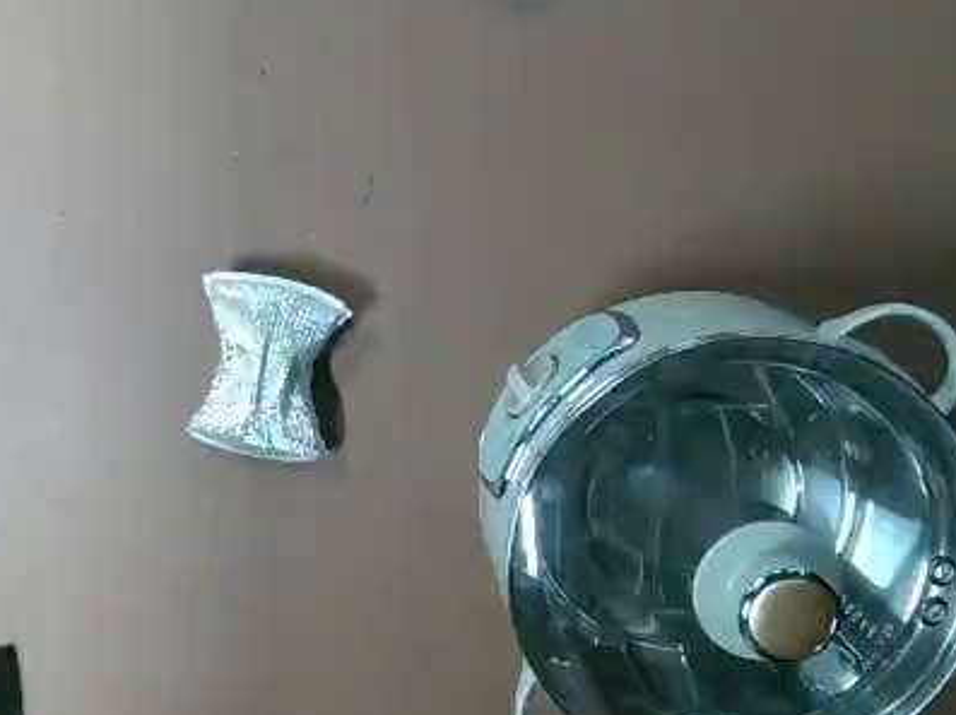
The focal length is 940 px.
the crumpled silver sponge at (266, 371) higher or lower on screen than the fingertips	higher
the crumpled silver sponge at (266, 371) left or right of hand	left
